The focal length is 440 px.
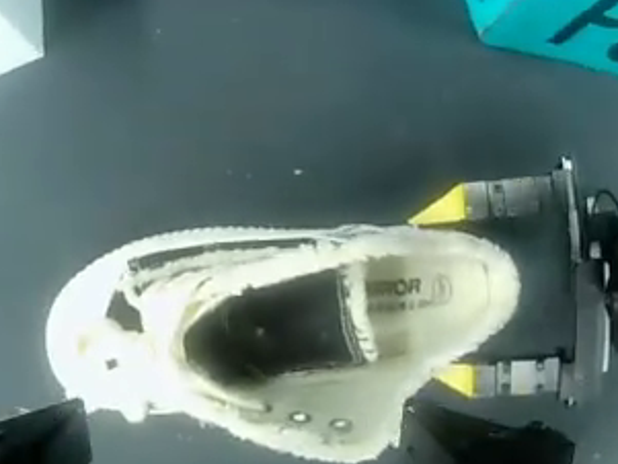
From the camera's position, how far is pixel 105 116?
0.254 metres

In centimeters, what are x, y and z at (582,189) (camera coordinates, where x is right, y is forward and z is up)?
(21.6, 29.2, 3.6)

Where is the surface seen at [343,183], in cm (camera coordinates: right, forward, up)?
(2.2, 26.8, 3.0)

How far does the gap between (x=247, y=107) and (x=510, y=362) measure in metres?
0.218

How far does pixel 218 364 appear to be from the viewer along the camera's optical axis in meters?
0.180

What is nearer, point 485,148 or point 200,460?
point 200,460

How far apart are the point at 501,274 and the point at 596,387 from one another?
3.41 inches

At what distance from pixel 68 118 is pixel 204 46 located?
10.3 cm

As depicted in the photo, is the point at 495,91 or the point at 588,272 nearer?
the point at 588,272

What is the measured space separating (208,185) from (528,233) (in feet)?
0.723

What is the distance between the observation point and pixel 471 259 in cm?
23.1

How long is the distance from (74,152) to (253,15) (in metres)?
0.152

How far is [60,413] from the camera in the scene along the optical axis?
0.084 m

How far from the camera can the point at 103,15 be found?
0.852 ft

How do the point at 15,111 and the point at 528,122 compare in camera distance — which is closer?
the point at 15,111

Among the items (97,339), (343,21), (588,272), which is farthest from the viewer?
(343,21)

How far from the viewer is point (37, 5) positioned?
0.248 meters

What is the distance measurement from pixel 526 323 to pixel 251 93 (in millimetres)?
243

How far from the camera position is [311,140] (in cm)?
26.8

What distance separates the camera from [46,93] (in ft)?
0.820

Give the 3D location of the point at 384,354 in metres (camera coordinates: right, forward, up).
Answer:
(0.042, 0.223, -0.064)

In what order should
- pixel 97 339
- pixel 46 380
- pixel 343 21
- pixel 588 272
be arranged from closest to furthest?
pixel 97 339, pixel 588 272, pixel 46 380, pixel 343 21

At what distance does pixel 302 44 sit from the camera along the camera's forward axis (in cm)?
27.4
